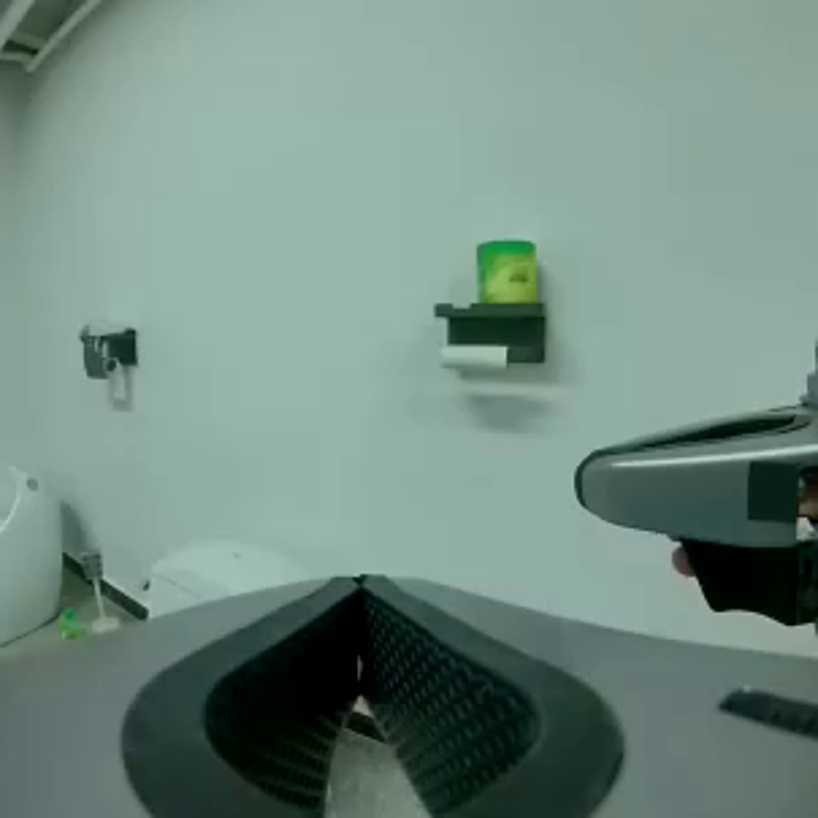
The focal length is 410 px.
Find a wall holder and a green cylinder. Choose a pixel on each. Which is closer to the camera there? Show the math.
Wall holder: pixel (467, 331), depth ≈ 71.6 cm
Green cylinder: pixel (510, 261), depth ≈ 58.4 cm
Depths: 58.4 < 71.6
Closer: green cylinder
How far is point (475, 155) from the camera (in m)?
0.68
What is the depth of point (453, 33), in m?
0.66
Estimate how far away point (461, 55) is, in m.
0.66
